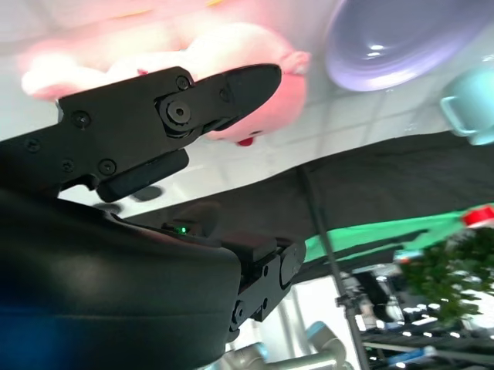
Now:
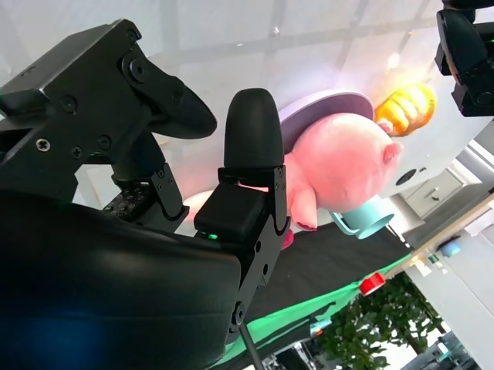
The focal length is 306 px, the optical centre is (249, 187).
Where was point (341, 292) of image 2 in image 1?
[438, 219]
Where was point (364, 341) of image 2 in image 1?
[455, 285]
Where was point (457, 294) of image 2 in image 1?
out of view
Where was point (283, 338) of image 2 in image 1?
[364, 257]
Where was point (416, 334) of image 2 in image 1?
out of view
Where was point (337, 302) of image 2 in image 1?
[431, 231]
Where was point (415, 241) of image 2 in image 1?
out of view
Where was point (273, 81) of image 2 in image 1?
out of view
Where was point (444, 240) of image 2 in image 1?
out of view
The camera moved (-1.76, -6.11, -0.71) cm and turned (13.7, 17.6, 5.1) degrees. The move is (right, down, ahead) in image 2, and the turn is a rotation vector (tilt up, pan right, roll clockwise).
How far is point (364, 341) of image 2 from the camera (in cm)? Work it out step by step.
In image 1: (455, 285)
Lens distortion: small
Corrected for the turn = (455, 285) rotated by (-13.7, -17.6, -5.1) degrees = (361, 337)
Disparity in y = 337 - 341 = -4 px, too small to triangulate
Depth by eye: about 393.0 cm
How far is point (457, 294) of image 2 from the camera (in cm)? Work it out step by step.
In image 1: out of view, so can't triangulate
Depth by eye: about 209.6 cm
